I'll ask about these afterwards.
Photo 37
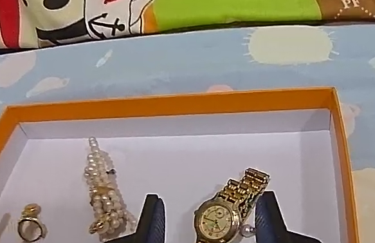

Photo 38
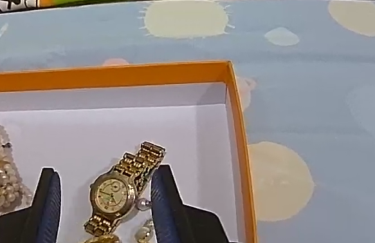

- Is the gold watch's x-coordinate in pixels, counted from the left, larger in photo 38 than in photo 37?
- No.
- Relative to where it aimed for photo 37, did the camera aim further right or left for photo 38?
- Right.
